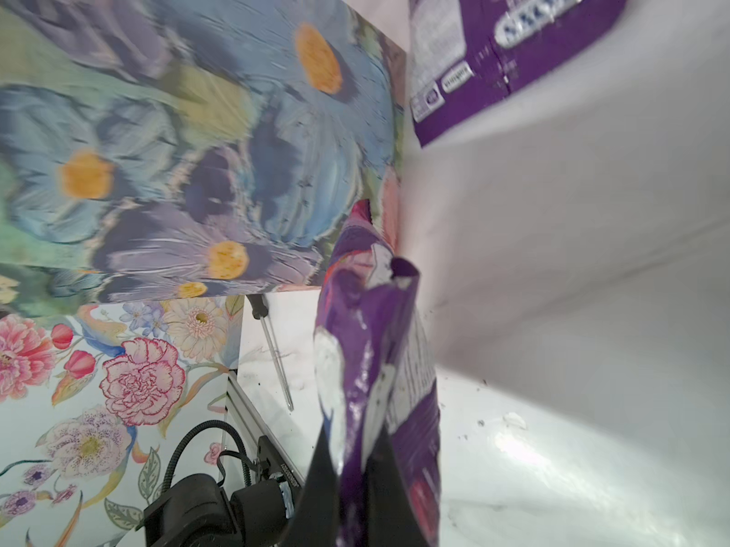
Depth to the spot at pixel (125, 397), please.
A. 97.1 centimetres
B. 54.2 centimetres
B.
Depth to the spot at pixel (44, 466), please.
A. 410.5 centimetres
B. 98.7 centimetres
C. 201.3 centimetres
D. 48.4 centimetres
D.
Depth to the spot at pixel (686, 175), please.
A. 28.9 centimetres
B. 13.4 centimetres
B.
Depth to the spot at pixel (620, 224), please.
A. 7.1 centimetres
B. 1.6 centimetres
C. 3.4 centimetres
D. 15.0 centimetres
D.
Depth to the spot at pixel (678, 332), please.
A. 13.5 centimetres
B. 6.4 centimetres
A.
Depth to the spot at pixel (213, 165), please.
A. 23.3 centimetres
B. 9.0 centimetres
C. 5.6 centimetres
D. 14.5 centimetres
D.
